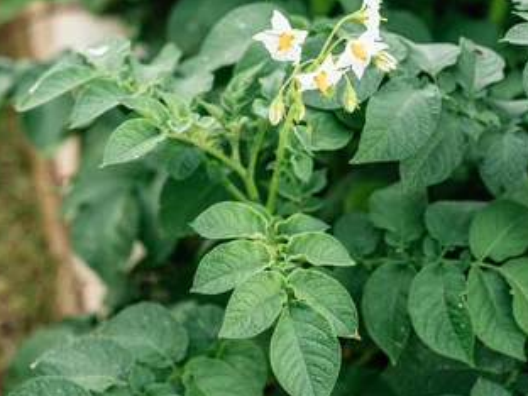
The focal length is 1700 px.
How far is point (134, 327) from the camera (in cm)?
89.7
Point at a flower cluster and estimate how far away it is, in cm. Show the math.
Location: (327, 58)
Edges: (271, 104), (379, 36)
Apparent span = √((379 - 271)² + (104 - 36)²) = 128 px
True span ≈ 6.2 cm
Distance from the camera = focal length · true span / apparent span = 1700 · 6.2 / 128 = 82.3 cm
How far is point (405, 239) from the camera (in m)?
0.89
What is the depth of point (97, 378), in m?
0.86
